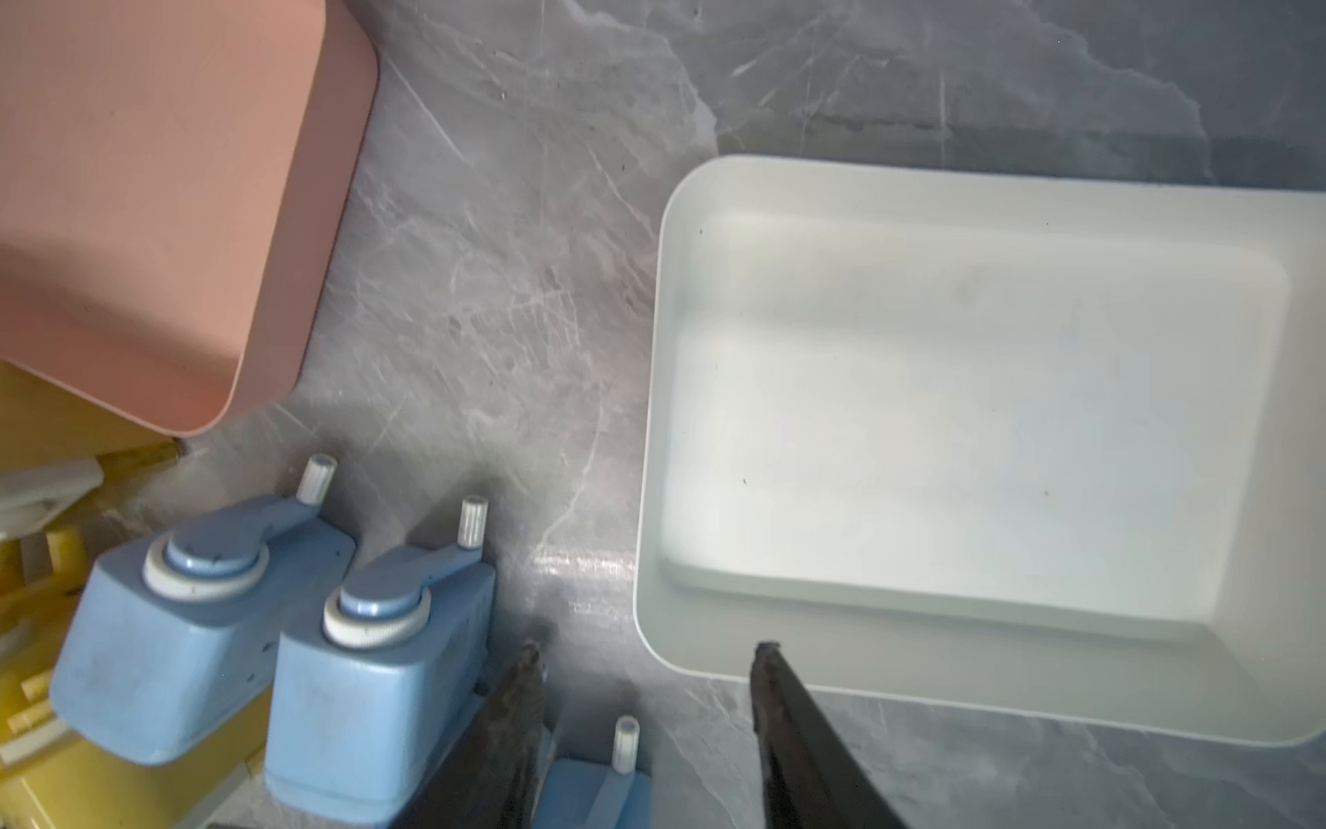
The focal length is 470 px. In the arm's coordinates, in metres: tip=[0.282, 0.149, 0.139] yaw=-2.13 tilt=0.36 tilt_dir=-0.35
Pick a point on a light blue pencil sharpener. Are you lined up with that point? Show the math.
Light blue pencil sharpener: at (190, 597)
Spot straight below the gripper: (673, 488)
Offset right in the image ~ -0.170 m
Offset up in the image ~ -0.024 m
Image right, in the arm's axes = (cos(yaw), sin(yaw)) = (cos(-2.13), sin(-2.13)) = (-0.531, -0.848)
Image up, in the arm's axes = (-sin(yaw), cos(yaw)) = (0.848, -0.531)
Move = offset right * image right + offset up * image up = -0.170 * (-0.531, -0.848) + (-0.024) * (0.848, -0.531) = (0.070, 0.157) m
Goal = tip + move = (0.282, 0.149) + (0.070, 0.157) = (0.352, 0.306) m
Distance to move = sqrt(0.070**2 + 0.157**2) = 0.172 m
Lined up (within 0.02 m)? 0.172 >= 0.02, so no
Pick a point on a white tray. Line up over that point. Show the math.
White tray: at (987, 447)
Spot straight below the gripper: (673, 488)
Offset right in the image ~ 0.140 m
Offset up in the image ~ 0.021 m
Image right, in the arm's axes = (cos(yaw), sin(yaw)) = (cos(-2.13), sin(-2.13)) = (-0.531, -0.848)
Image up, in the arm's axes = (-sin(yaw), cos(yaw)) = (0.848, -0.531)
Move = offset right * image right + offset up * image up = 0.140 * (-0.531, -0.848) + 0.021 * (0.848, -0.531) = (-0.057, -0.130) m
Goal = tip + move = (0.282, 0.149) + (-0.057, -0.130) = (0.225, 0.019) m
Distance to move = sqrt((-0.057)**2 + (-0.130)**2) = 0.142 m
Already lined up (within 0.02 m)? 0.142 >= 0.02, so no
